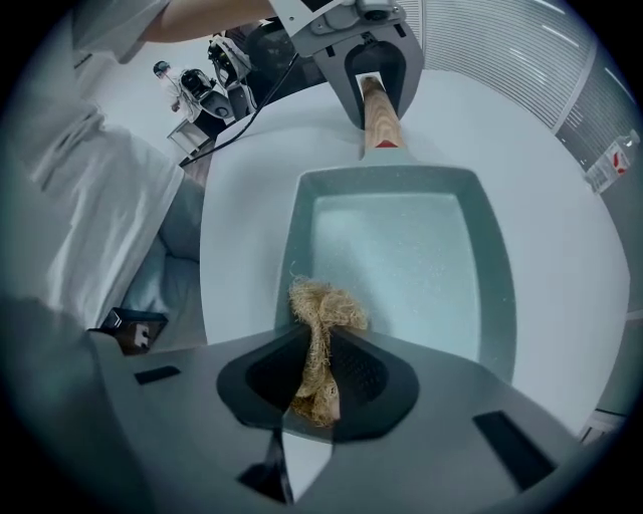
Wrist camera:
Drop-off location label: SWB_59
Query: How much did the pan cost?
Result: The photo can't show its price.
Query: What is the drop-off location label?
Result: SWB_59
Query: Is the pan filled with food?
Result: No, there's no food in it.
Query: Depth of the pale green pan near column 402, row 262 from the viewer, in cm? Round it. Spell it out.
Result: Eleven centimetres
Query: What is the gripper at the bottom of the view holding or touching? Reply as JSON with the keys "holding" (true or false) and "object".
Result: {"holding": true, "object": "tan fibrous scrubber"}
